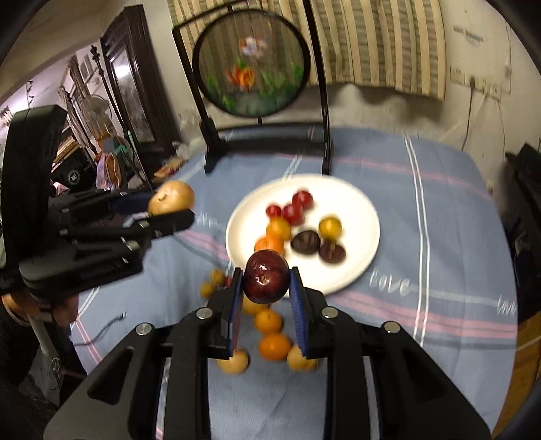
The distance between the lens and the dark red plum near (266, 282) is 4.2 inches.
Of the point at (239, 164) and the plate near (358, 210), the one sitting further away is the point at (239, 164).
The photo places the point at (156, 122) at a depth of 52.1 inches.
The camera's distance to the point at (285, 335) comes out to 9.8 inches.
